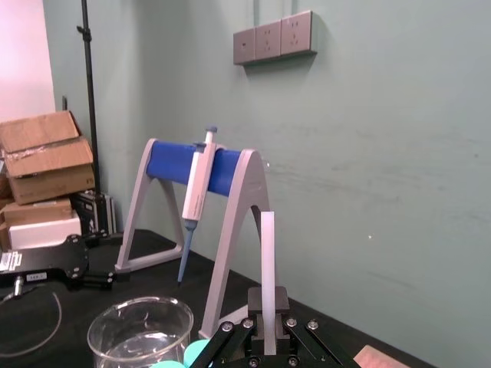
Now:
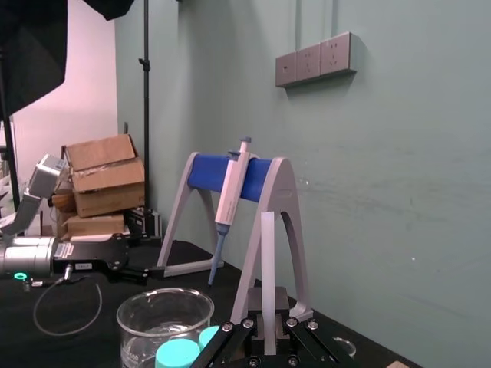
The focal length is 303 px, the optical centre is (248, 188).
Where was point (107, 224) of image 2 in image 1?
[51, 210]
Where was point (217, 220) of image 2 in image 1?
[184, 215]
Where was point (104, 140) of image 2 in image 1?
[41, 118]
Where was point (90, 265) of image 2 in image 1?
[44, 275]
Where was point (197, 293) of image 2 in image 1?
[175, 301]
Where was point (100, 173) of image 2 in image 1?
[39, 155]
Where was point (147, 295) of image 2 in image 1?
[118, 308]
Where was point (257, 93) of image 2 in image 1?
[213, 70]
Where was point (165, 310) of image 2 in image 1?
[139, 320]
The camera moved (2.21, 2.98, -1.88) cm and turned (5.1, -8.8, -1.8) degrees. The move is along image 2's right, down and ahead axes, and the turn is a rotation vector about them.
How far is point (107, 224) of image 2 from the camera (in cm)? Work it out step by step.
Match in image 1: (51, 210)
Lens distortion: small
With the camera's turn undone = (51, 210) rotated by (-5.1, 8.8, 1.8) degrees = (109, 229)
Parallax in y = 229 - 224 = 5 px, too small to triangulate
Depth ~ 172.3 cm
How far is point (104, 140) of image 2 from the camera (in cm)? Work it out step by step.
Match in image 1: (41, 118)
Lens distortion: small
With the camera's turn undone = (41, 118) rotated by (-5.1, 8.8, 1.8) degrees = (107, 145)
Parallax in y = 145 - 140 = 5 px, too small to triangulate
Depth ~ 178.4 cm
